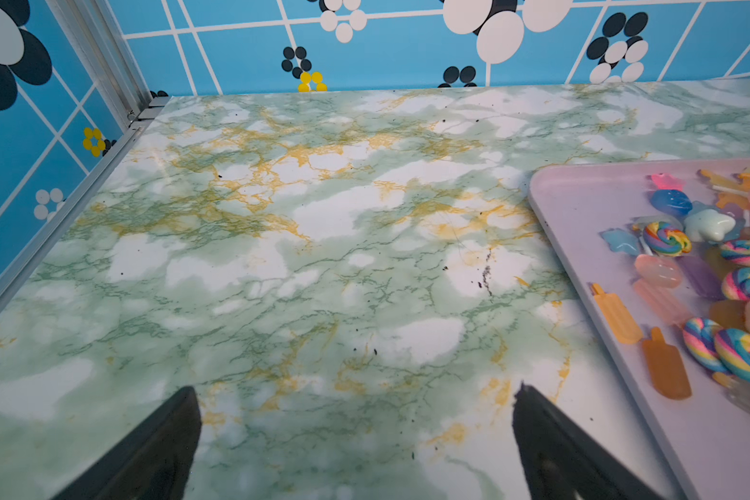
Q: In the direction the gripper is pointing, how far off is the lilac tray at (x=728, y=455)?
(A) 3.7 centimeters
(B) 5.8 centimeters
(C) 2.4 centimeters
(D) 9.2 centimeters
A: C
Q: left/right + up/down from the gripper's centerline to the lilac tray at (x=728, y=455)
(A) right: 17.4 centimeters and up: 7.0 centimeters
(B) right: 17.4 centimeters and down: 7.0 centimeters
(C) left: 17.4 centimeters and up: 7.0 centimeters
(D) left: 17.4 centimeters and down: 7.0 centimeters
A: B
